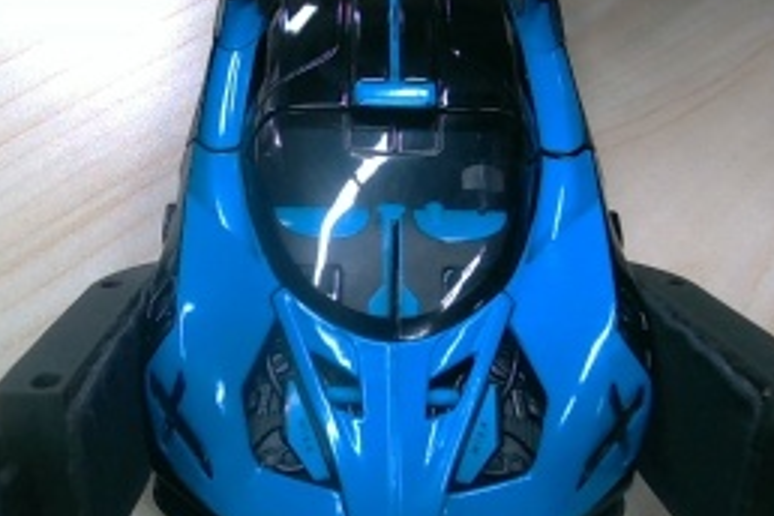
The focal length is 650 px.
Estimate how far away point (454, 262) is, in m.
0.080
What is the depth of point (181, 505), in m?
0.080
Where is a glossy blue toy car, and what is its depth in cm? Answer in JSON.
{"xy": [397, 394], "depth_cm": 7.5}
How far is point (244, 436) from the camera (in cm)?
7.6
